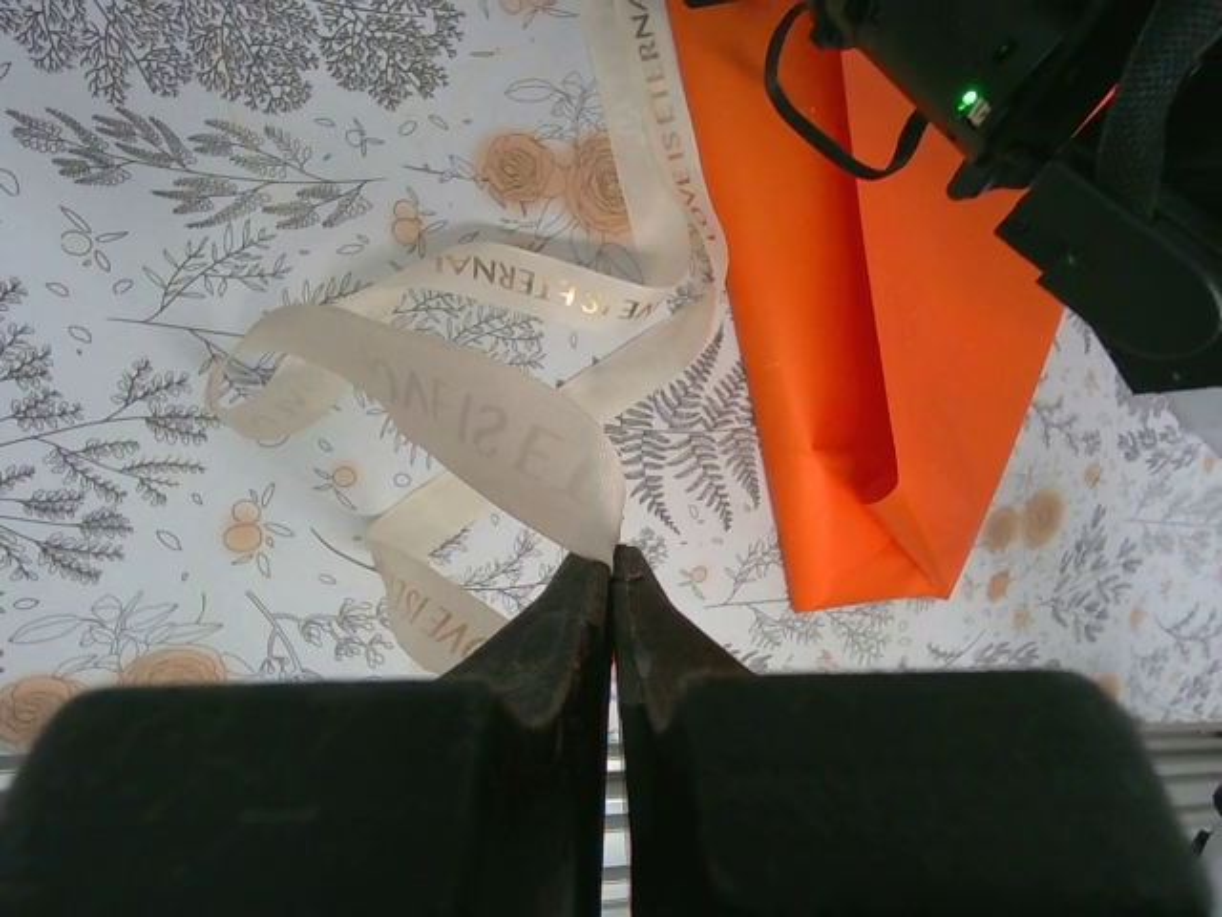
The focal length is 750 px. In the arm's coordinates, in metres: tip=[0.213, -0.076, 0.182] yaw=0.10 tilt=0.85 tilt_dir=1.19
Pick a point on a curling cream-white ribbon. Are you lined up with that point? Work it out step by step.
Curling cream-white ribbon: at (524, 447)
Going straight down, the gripper lands at: (417, 452)
Offset right in the picture ≈ -0.012 m, after correcting for the viewing angle (in raw pixels, the point is right of the landing spot)
Offset up in the picture ≈ 0.020 m
Picture right, in the arm's axes = (cos(yaw), sin(yaw)) = (cos(0.10), sin(0.10)) = (0.995, 0.100)
Picture up, in the arm's axes = (-sin(yaw), cos(yaw)) = (-0.100, 0.995)
Move = offset right * picture right + offset up * picture up = -0.012 * (0.995, 0.100) + 0.020 * (-0.100, 0.995) = (-0.014, 0.019) m
Goal = tip + move = (0.213, -0.076) + (-0.014, 0.019) = (0.199, -0.057) m
Distance to move = sqrt((-0.014)^2 + 0.019^2) = 0.024 m
Lined up (within 0.02 m)? 0.024 >= 0.02, so no
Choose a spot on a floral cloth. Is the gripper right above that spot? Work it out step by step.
Floral cloth: at (218, 161)
Going straight down, the gripper lands at: (417, 452)
Offset right in the picture ≈ -0.066 m
Offset up in the picture ≈ 0.106 m
Picture right, in the arm's axes = (cos(yaw), sin(yaw)) = (cos(0.10), sin(0.10)) = (0.995, 0.100)
Picture up, in the arm's axes = (-sin(yaw), cos(yaw)) = (-0.100, 0.995)
Move = offset right * picture right + offset up * picture up = -0.066 * (0.995, 0.100) + 0.106 * (-0.100, 0.995) = (-0.076, 0.099) m
Goal = tip + move = (0.213, -0.076) + (-0.076, 0.099) = (0.137, 0.023) m
Distance to move = sqrt((-0.076)^2 + 0.099^2) = 0.125 m
Lined up (within 0.02 m)? 0.125 >= 0.02, so no
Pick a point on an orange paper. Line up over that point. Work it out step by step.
Orange paper: at (892, 325)
Going straight down, the gripper lands at: (417, 452)
Offset right in the picture ≈ 0.217 m
Offset up in the picture ≈ 0.053 m
Picture right, in the arm's axes = (cos(yaw), sin(yaw)) = (cos(0.10), sin(0.10)) = (0.995, 0.100)
Picture up, in the arm's axes = (-sin(yaw), cos(yaw)) = (-0.100, 0.995)
Move = offset right * picture right + offset up * picture up = 0.217 * (0.995, 0.100) + 0.053 * (-0.100, 0.995) = (0.211, 0.074) m
Goal = tip + move = (0.213, -0.076) + (0.211, 0.074) = (0.424, -0.002) m
Distance to move = sqrt(0.211^2 + 0.074^2) = 0.224 m
Lined up before moving (within 0.02 m)? 0.224 >= 0.02, so no
